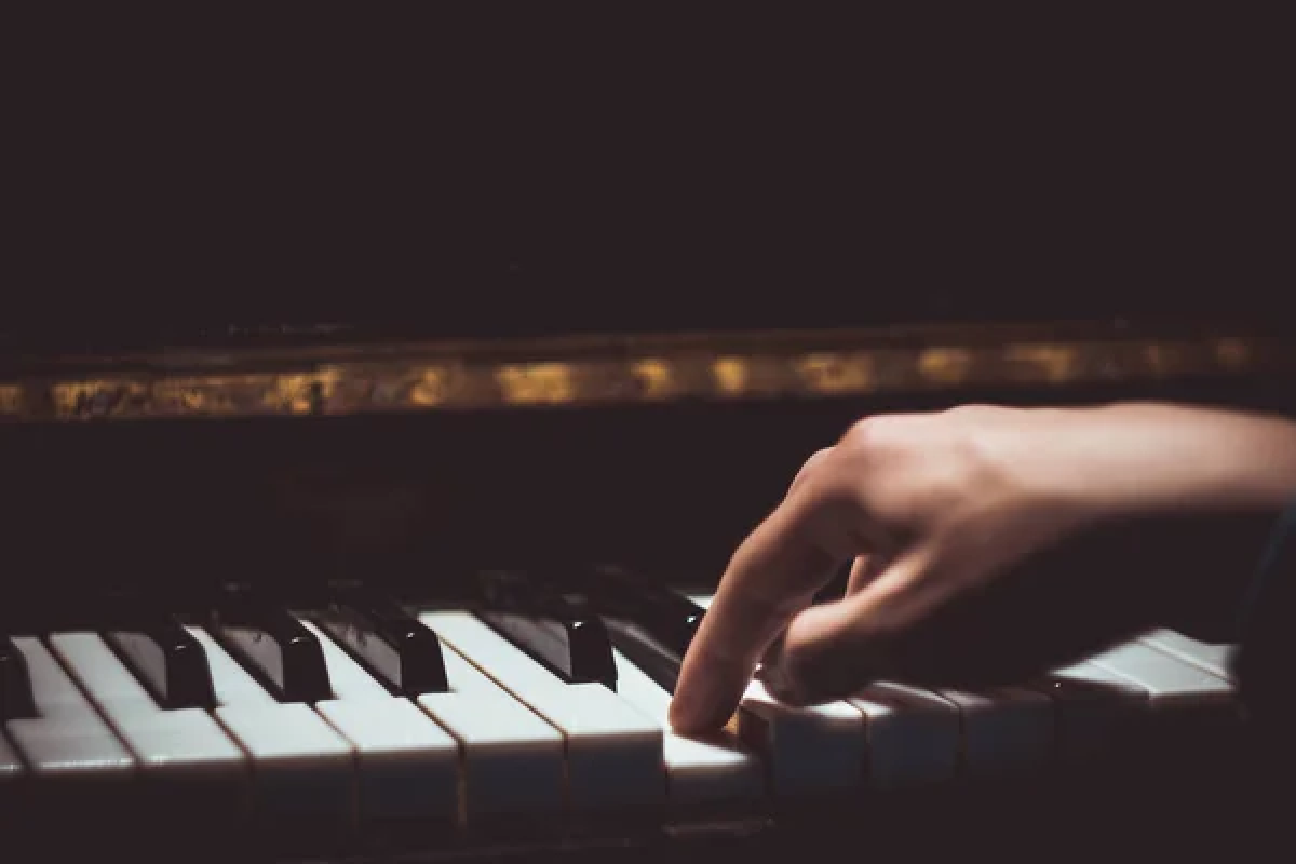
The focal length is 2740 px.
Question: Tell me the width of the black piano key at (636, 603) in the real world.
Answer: My estimate is 0.5 in.

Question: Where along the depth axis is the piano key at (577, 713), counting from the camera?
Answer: I'd say 23.2 in.

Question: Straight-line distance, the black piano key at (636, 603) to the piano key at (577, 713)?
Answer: They're about 4.2 in apart.

